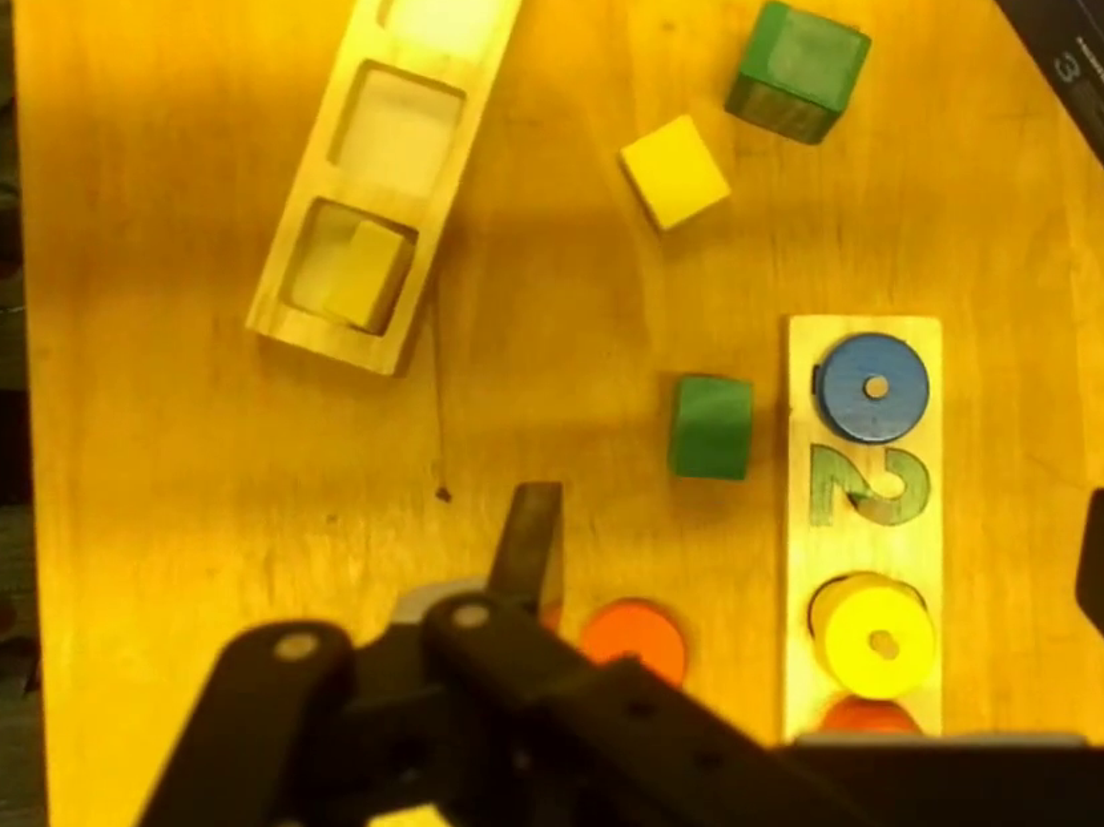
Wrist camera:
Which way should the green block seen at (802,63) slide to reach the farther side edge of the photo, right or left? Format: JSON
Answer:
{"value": "left"}
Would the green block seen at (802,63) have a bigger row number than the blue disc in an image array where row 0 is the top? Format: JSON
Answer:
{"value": "no"}
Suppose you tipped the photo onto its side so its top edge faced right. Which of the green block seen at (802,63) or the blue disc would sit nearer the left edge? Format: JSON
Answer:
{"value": "the blue disc"}
